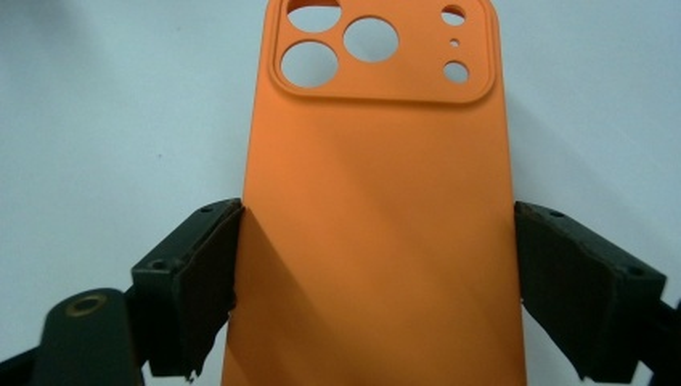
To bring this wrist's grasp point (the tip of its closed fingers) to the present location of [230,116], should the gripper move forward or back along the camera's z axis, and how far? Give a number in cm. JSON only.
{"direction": "forward", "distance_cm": 5.4}

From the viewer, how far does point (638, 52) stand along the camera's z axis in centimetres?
16.4

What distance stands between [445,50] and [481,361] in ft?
0.251

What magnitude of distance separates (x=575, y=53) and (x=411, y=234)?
0.489ft

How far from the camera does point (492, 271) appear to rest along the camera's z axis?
8.0 centimetres

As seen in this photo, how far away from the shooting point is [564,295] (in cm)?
6.8

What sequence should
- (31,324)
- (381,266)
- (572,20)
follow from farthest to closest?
(572,20) → (31,324) → (381,266)

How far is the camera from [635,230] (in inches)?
5.41

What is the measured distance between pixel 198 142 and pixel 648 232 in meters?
0.194

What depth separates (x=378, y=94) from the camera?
89mm

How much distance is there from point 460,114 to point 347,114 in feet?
0.093

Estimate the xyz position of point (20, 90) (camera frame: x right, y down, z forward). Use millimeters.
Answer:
(-166, -53, 180)

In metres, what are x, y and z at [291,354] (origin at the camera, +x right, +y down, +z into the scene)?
(-0.011, 0.035, 0.075)

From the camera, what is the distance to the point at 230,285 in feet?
0.260

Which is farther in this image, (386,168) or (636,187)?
(636,187)

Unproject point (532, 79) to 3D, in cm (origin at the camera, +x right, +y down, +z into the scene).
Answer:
(9.0, -5.3, 16.3)

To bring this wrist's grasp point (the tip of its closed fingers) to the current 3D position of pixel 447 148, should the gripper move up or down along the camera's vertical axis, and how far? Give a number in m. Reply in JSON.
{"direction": "up", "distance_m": 0.017}

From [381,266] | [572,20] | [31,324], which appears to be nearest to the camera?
[381,266]

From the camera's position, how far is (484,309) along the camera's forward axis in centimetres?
7.8

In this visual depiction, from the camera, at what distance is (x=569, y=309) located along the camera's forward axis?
6.7 centimetres

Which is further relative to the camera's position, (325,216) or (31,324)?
(31,324)

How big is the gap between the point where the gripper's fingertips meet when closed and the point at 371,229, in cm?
3.0

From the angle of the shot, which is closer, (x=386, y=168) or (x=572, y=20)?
(x=386, y=168)

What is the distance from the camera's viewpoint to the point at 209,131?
164 mm

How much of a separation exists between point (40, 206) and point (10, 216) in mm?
14

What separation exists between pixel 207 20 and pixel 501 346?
199 mm

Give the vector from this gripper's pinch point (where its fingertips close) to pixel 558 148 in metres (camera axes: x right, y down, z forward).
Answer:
(0.086, -0.026, 0.039)
